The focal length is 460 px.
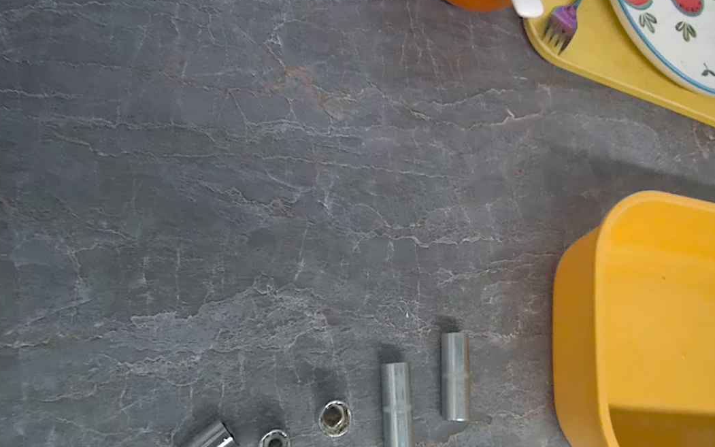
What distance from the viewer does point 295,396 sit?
0.25 m

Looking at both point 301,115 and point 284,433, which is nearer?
point 284,433

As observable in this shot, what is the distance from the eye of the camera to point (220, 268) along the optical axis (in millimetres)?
265

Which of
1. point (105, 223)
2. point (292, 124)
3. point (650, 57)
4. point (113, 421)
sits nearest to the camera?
point (113, 421)

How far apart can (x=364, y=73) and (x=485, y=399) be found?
21.2 cm

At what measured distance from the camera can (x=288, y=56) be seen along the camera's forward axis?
30.8 centimetres

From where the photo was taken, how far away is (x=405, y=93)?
1.036 ft

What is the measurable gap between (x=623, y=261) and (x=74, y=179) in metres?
0.34

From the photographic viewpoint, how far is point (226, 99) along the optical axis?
294 millimetres

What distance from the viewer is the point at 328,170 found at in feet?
0.95

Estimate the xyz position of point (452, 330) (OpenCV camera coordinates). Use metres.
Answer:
(0.060, 0.063, 0.274)

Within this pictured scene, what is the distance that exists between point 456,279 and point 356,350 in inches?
2.98

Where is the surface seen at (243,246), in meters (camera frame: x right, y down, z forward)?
(-0.061, 0.014, 0.270)

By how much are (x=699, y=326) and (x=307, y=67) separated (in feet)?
1.06

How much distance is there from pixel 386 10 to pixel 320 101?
0.08 m

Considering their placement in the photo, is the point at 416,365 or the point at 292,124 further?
the point at 292,124

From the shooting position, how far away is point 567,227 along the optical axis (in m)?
0.31

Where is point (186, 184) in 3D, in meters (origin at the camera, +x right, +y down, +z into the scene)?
(-0.091, -0.018, 0.276)

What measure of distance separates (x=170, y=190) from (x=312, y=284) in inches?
3.53

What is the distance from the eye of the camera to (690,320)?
0.974 ft

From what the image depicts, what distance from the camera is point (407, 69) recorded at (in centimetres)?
32.1

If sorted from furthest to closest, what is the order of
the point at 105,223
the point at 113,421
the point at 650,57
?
the point at 650,57 → the point at 105,223 → the point at 113,421

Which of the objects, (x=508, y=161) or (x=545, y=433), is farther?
(x=508, y=161)
